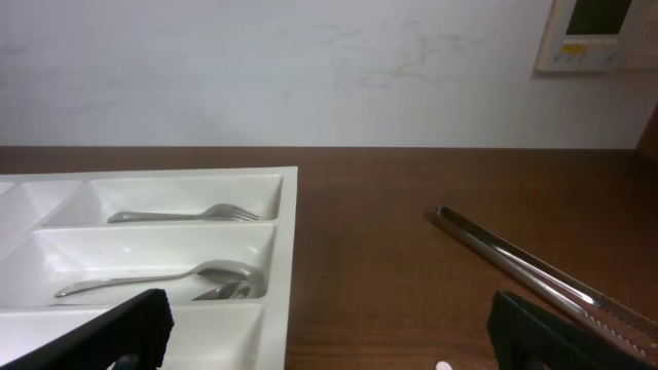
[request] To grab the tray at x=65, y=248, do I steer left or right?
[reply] left
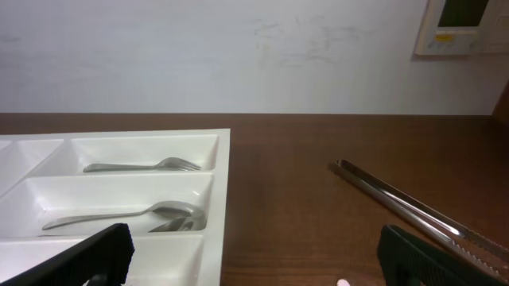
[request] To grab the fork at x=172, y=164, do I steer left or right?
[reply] left
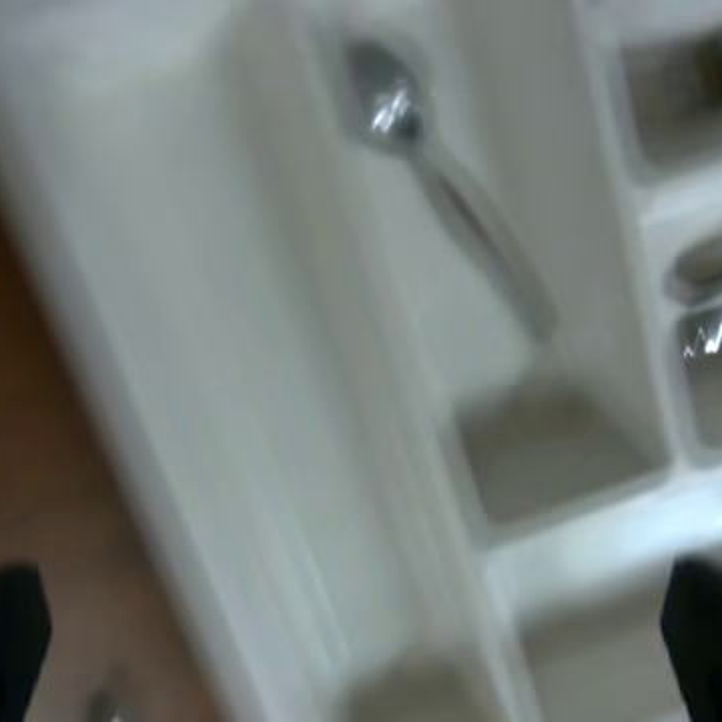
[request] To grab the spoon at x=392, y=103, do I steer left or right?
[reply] right
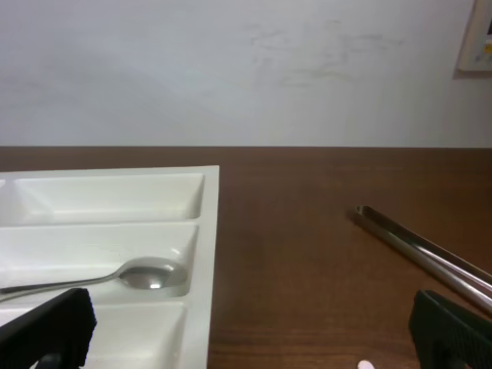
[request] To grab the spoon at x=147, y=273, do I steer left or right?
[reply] left
